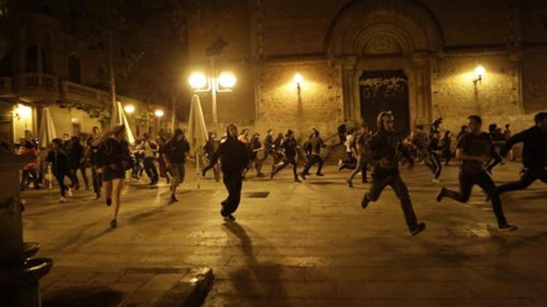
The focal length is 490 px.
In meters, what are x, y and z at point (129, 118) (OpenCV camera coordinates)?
(-10.52, -2.59, 35.53)

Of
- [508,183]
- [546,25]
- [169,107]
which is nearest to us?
[508,183]

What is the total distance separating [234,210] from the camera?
8.75 meters

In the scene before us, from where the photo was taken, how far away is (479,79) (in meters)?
22.2

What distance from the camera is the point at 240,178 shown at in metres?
8.68

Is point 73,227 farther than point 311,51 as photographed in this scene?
No

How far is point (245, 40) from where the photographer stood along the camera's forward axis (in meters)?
23.8

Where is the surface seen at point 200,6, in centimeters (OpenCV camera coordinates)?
(-350, -707, 2333)

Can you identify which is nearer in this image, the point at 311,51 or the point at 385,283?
the point at 385,283

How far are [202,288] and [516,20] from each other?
2226 cm

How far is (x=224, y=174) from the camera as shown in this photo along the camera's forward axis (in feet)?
28.5

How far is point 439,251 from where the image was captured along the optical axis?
6.13 meters

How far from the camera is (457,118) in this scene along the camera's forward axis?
22.6 meters

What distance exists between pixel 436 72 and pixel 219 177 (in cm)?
1201

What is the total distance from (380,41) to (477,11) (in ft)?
14.8

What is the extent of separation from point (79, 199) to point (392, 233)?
856 cm

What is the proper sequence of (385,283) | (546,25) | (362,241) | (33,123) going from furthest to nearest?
1. (33,123)
2. (546,25)
3. (362,241)
4. (385,283)

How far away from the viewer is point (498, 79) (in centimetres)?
2231

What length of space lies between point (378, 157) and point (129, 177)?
11744 mm

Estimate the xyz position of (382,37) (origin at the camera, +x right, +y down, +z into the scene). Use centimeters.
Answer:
(527, -559, 2355)

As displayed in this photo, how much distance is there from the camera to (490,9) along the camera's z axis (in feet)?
73.6

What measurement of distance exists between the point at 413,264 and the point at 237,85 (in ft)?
62.8

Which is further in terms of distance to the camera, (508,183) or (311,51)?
(311,51)
